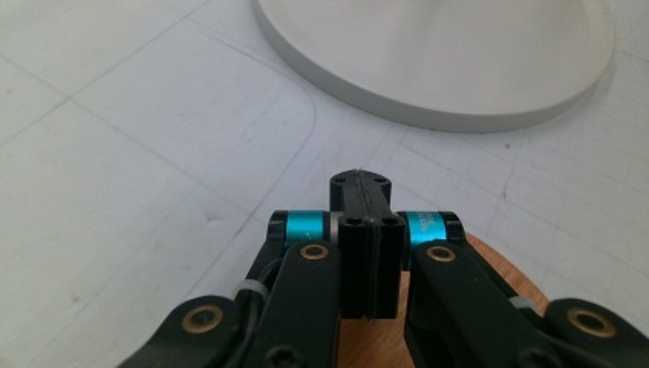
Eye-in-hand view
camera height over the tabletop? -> 11.7 cm
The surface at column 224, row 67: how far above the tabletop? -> 0.0 cm
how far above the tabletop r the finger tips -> 1.5 cm
